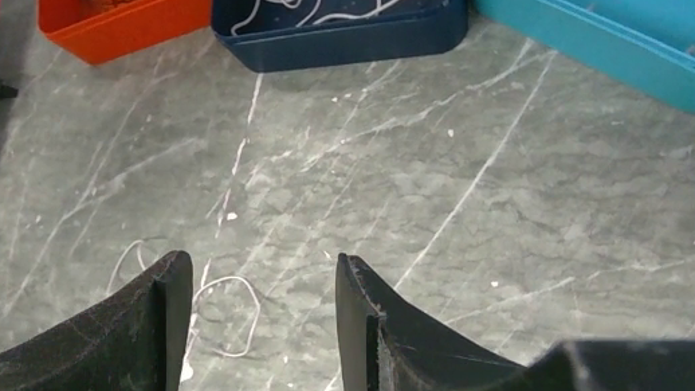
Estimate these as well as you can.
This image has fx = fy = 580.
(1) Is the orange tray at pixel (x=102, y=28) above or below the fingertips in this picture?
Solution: Above.
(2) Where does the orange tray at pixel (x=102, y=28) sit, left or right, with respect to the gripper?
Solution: Left.
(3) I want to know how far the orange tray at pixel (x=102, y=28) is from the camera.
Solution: About 50.5 centimetres.
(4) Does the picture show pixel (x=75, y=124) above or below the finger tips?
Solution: Above.
